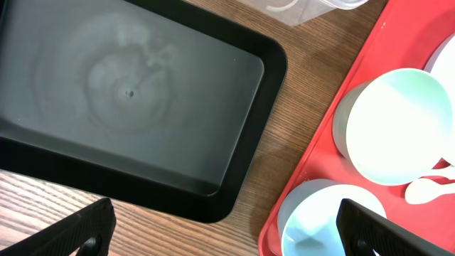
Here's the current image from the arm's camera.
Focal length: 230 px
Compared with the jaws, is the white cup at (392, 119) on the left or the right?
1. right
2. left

1

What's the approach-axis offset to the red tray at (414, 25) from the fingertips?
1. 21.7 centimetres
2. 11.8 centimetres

1

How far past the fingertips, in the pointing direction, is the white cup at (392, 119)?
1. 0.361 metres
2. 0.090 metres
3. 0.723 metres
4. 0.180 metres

4

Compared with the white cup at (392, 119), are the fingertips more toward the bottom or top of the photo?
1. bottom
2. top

1

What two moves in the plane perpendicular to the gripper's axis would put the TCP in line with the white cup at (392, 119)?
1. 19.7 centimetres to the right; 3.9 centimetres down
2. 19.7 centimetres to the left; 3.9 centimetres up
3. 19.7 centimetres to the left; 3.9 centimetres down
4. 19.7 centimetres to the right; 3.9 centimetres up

1

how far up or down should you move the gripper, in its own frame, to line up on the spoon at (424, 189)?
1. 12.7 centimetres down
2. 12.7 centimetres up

1

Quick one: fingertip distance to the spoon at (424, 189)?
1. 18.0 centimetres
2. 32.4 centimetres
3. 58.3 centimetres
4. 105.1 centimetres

2

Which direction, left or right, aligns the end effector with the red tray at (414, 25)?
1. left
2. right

2

